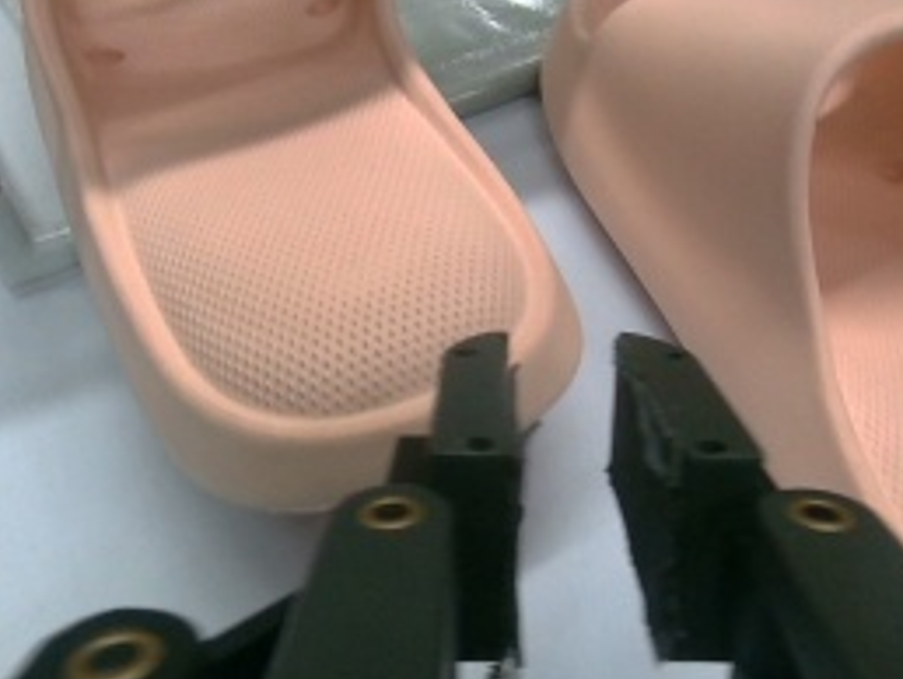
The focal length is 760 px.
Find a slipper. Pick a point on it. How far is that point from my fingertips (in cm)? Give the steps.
Where the fingertips would meet: pixel (582, 423), depth: about 11.2 cm
Slipper: pixel (309, 243), depth: about 15.6 cm
Forward = object depth - fingertip depth = 15.6 - 11.2 = 4.4 cm
Right of the fingertips: about -5.2 cm
Down from the fingertips: about -3.6 cm
Distance = sqrt(forward^2 + right^2 + down^2) = sqrt(4.4^2 + (-5.2)^2 + (-3.6)^2) = 7.7 cm
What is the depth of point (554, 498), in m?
0.175
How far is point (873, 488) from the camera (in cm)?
14.7
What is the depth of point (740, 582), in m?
0.081
